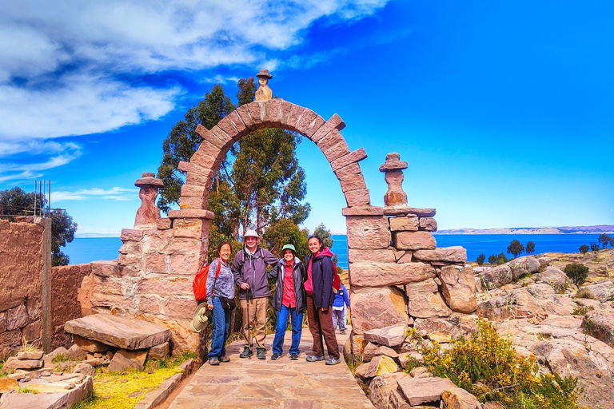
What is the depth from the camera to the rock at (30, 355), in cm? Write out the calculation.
Edges: (17, 356), (43, 355)
True size across the line of sight ≈ 31.1 cm
Size in the image = √((43 - 17)² + (356 - 355)²) = 26 px
Focal length ≈ 380 px
Depth = focal length × true size / size in the image = 380 × 31.1 / 26 = 454.5 cm
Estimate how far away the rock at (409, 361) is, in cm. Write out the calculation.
Edges: (398, 362), (422, 357)
True size across the line of sight ≈ 29.7 cm
Size in the image = √((422 - 398)² + (362 - 357)²) = 25 px
Depth = focal length × true size / size in the image = 380 × 29.7 / 25 = 451.4 cm
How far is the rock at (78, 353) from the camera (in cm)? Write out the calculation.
Edges: (67, 353), (86, 353)
True size across the line of sight ≈ 26.0 cm
Size in the image = 86 - 67 = 19 px
Depth = focal length × true size / size in the image = 380 × 26.0 / 19 = 520.0 cm
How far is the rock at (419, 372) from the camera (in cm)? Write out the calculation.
Edges: (409, 373), (429, 371)
True size across the line of sight ≈ 22.5 cm
Size in the image = √((429 - 409)² + (373 - 371)²) = 20 px
Depth = focal length × true size / size in the image = 380 × 22.5 / 20 = 427.5 cm
